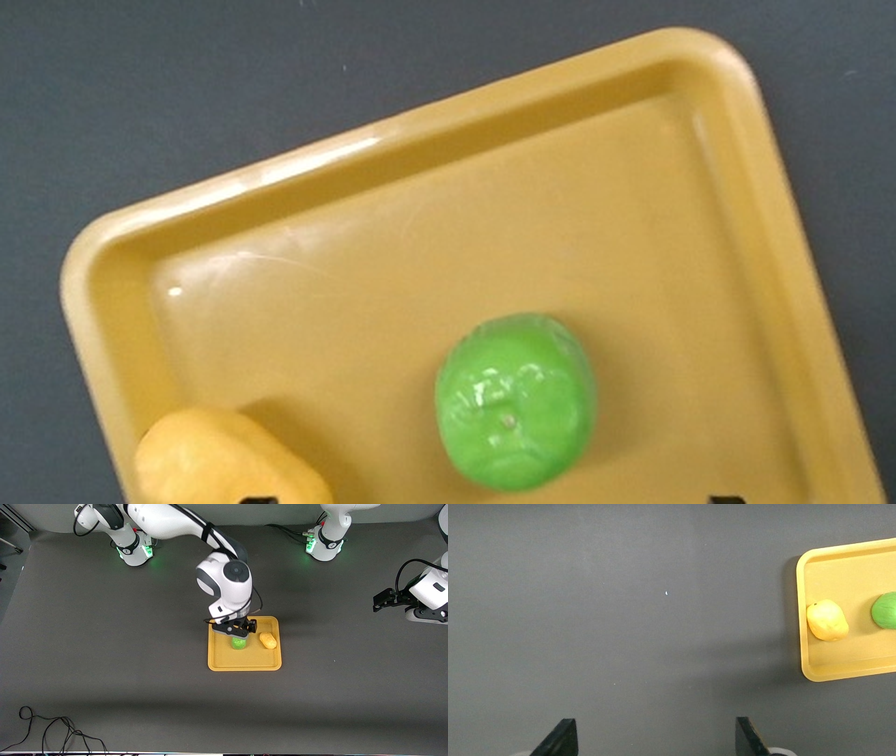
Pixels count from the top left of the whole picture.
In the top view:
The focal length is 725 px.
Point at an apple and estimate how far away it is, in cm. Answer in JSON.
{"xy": [516, 400], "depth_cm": 28.2}
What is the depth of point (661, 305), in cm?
34.7
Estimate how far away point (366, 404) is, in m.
0.353
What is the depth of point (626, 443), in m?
0.349
